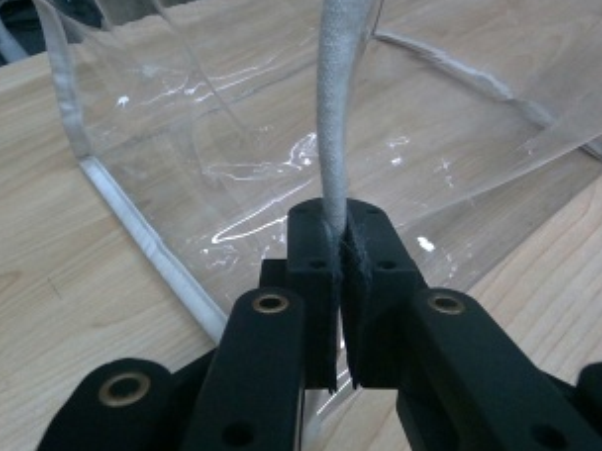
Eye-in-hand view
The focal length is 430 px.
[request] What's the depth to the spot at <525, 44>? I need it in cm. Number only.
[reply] 34.0
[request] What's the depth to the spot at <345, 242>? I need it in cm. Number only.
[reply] 9.6
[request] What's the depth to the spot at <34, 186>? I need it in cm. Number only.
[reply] 23.9
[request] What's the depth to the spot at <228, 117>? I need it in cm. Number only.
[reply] 27.9
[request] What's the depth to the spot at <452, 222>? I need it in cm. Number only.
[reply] 22.7
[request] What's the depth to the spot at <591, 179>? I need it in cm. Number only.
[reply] 24.8
